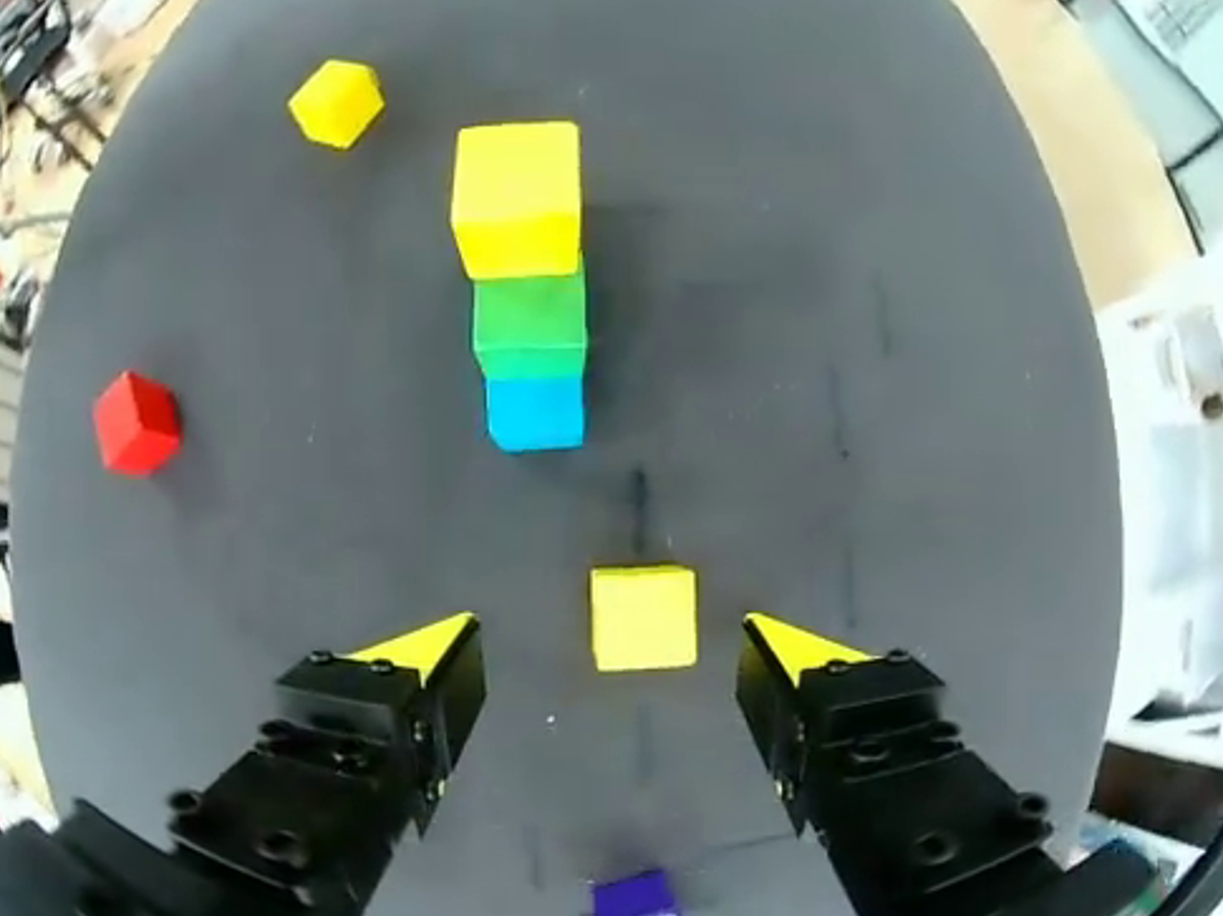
What's the camera depth reading for the loose yellow cube at <644, 619>?

about 15.2 cm

the loose yellow cube at <644, 619>, width

about 3.2 cm

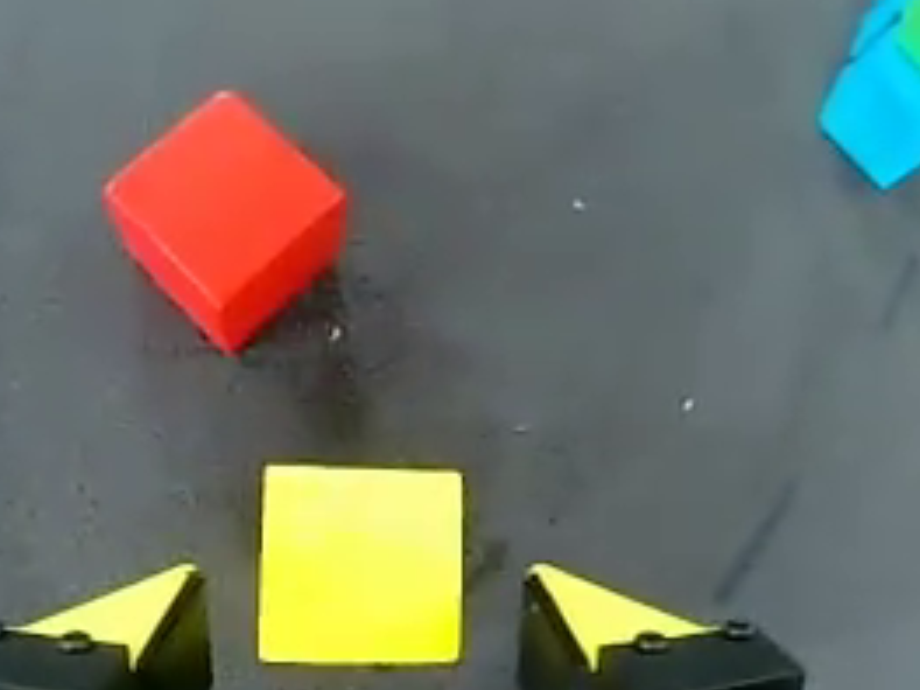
What's the camera depth reading for the yellow cube at <365, 565>?

about 10.5 cm

the yellow cube at <365, 565>, width

about 3.0 cm

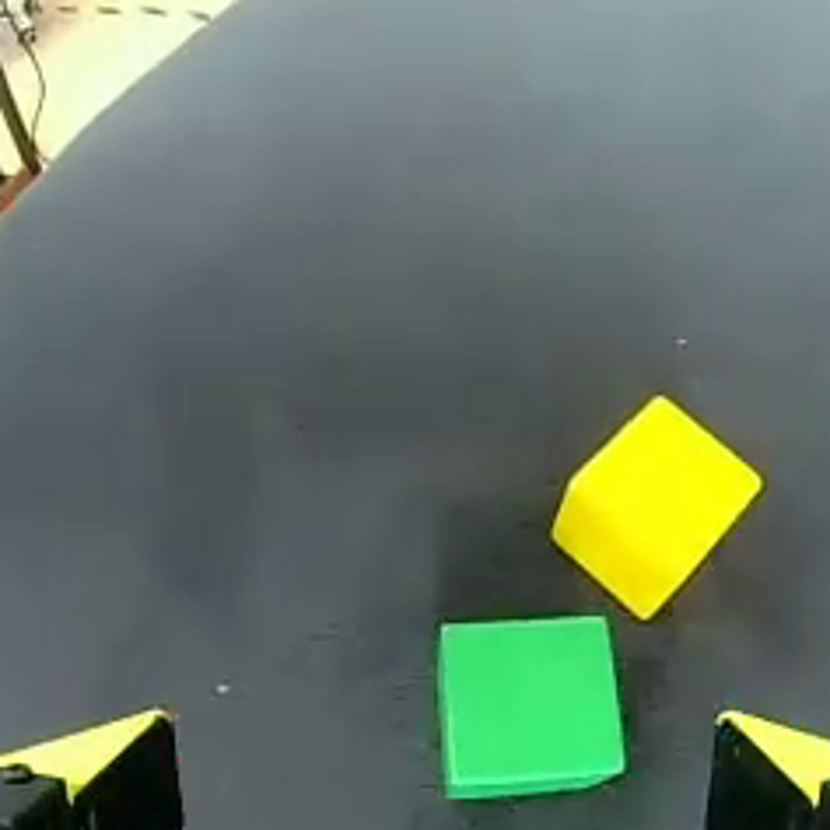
What's the camera depth reading for the yellow cube at <656, 506>?

about 14.0 cm

the loose green cube at <534, 705>, width

about 3.0 cm

